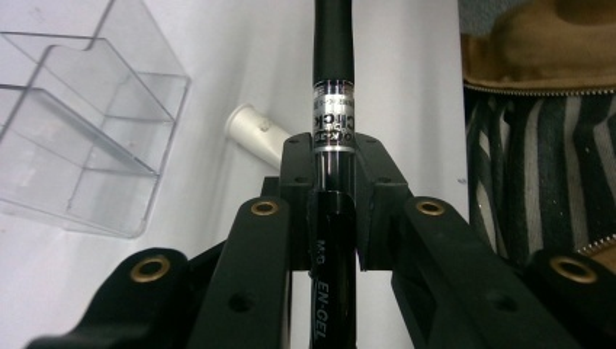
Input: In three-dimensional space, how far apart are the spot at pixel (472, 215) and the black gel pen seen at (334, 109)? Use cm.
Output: 16.8
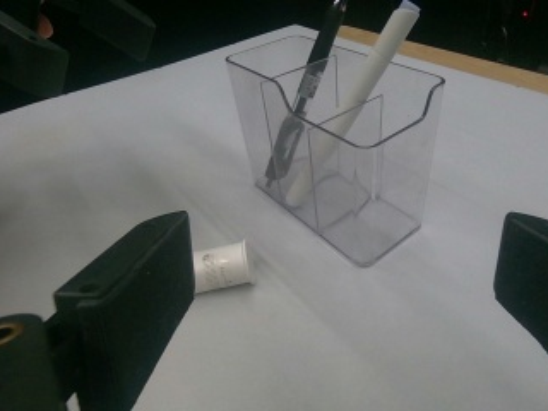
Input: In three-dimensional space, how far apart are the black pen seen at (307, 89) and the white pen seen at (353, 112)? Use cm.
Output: 4.1
